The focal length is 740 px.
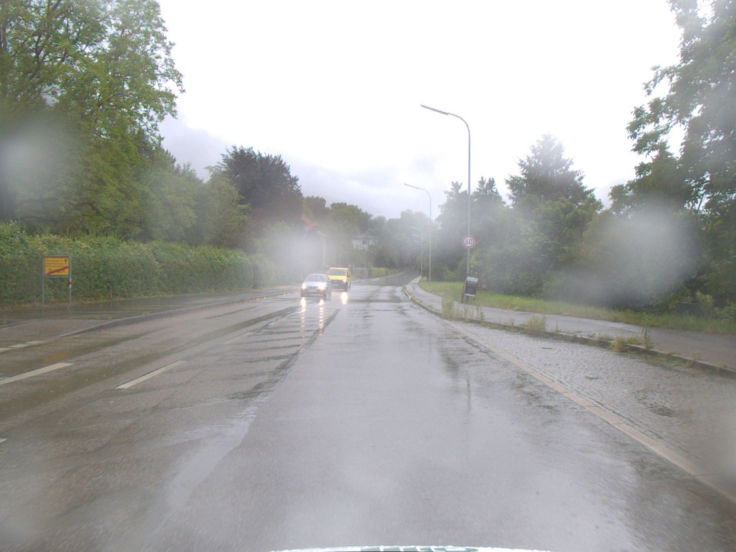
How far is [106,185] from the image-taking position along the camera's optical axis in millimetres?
45423

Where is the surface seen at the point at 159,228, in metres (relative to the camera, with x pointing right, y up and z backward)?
(-11.36, 2.46, -40.76)

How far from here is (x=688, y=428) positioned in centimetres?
735

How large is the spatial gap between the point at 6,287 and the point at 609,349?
1858 cm

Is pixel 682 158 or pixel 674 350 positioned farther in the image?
pixel 682 158

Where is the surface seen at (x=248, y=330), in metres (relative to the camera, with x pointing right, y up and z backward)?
(-2.90, -1.27, -18.08)

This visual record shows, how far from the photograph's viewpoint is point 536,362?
12678 millimetres

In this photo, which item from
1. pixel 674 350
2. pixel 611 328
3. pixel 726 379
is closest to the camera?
pixel 726 379

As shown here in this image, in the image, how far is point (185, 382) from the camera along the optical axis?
32.5 ft

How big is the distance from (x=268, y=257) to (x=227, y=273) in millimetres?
13124

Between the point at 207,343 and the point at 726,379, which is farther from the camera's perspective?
the point at 207,343

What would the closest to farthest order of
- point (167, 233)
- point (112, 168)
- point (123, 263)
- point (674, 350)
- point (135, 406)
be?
point (135, 406) → point (674, 350) → point (123, 263) → point (112, 168) → point (167, 233)

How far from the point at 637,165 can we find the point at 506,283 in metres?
19.7

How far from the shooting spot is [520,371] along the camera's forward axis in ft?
37.5

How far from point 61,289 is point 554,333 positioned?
712 inches

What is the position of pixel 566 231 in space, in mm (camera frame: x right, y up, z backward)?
(9209, 1961, -34251)

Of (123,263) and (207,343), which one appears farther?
(123,263)

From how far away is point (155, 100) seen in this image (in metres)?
39.1

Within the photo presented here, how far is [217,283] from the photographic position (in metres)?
44.5

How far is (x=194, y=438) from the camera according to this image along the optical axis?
6.56 m

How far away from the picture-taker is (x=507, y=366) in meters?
11.9

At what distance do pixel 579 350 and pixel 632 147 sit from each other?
33.8ft

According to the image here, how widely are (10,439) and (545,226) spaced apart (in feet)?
106
